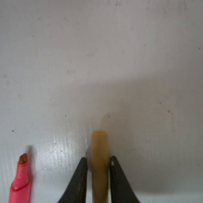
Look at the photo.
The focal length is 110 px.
Query: To center the gripper's aim on the gold-brown pen cap seen at [99, 146], which vertical direction in the camera picture?
Result: To point right at the gold-brown pen cap seen at [99, 146], the image-frame shift for the gripper is up.
